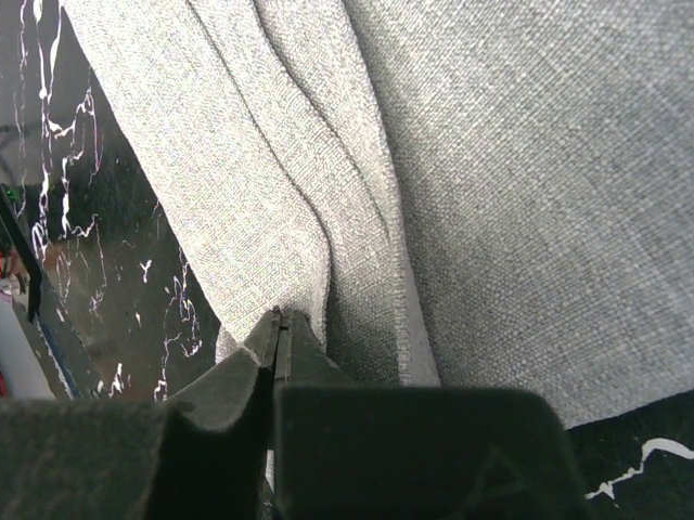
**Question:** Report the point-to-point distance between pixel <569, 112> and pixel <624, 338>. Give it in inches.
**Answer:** Estimated: 1.7 inches.

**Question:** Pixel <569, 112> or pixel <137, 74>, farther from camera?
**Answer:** Looks like pixel <137, 74>.

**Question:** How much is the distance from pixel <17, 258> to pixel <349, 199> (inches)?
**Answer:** About 14.3 inches, straight-line.

